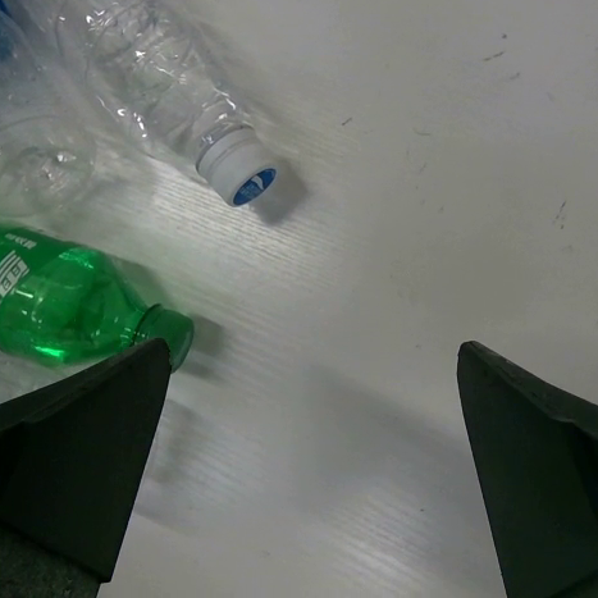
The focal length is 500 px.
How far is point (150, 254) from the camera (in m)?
0.272
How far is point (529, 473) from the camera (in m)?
0.096
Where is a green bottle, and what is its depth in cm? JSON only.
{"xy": [50, 300], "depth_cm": 22.2}
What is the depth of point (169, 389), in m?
0.267
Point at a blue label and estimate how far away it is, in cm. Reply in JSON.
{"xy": [258, 185], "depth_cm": 22.9}
